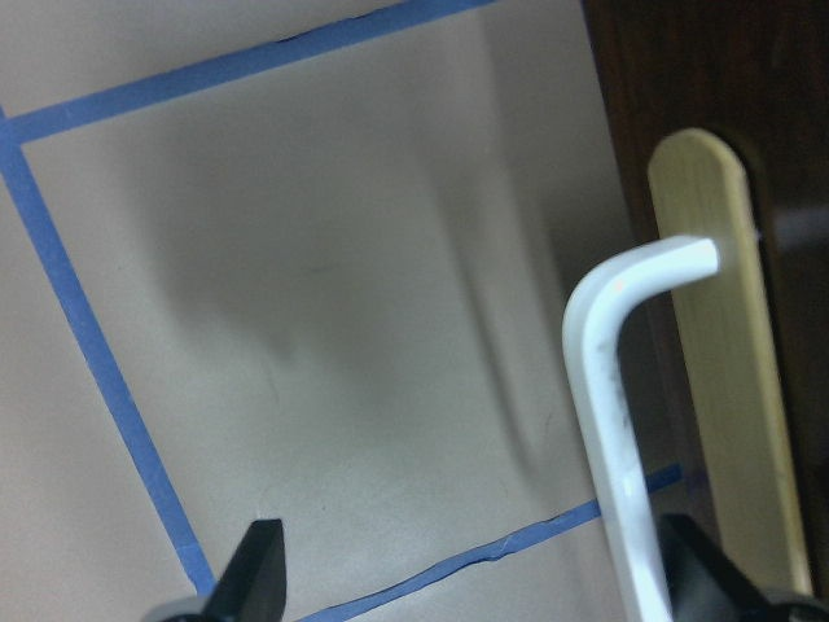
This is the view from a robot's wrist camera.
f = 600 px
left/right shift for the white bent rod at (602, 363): right by 0.035 meters
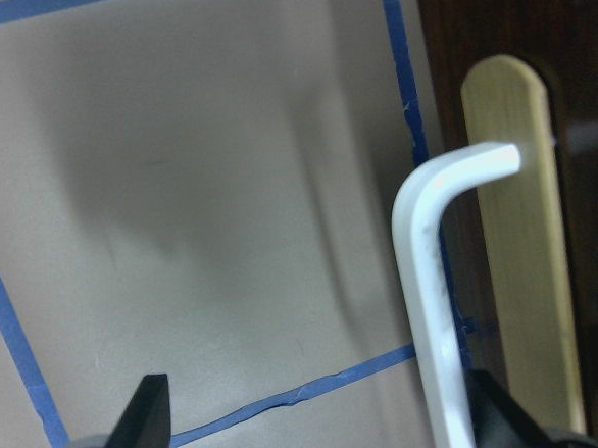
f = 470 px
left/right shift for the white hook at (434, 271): right by 0.044 meters
